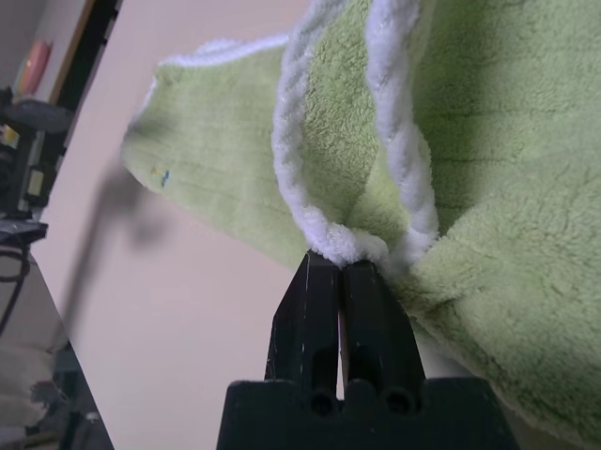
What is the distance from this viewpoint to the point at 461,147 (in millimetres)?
128

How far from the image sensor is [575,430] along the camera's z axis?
87 mm

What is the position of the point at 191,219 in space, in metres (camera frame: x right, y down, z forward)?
(-0.074, -0.004, 0.264)

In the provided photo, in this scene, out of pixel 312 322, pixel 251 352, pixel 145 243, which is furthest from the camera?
pixel 145 243

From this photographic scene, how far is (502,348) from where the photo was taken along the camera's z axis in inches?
4.05

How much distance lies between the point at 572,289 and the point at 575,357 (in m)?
0.017

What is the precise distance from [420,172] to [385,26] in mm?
43

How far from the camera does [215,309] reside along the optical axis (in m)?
0.216

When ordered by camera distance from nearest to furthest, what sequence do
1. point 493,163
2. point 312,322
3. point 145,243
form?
1. point 312,322
2. point 493,163
3. point 145,243

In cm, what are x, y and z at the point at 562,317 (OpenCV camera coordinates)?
(7.0, 2.4, 9.5)

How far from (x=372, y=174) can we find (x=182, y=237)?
0.562 feet

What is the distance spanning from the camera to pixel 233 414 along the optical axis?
5.9 centimetres

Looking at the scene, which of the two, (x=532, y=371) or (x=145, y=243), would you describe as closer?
(x=532, y=371)

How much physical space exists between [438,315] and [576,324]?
35mm

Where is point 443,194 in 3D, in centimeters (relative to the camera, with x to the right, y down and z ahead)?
(5.2, -1.1, 12.7)

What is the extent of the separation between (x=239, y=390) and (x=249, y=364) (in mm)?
129

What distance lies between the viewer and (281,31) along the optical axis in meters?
0.243

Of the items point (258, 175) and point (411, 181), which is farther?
point (258, 175)

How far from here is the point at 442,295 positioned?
11.4cm

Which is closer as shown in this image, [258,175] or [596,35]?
[596,35]

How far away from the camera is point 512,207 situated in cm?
11.3

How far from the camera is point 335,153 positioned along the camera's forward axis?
0.149 metres

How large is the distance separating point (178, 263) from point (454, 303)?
0.196 m
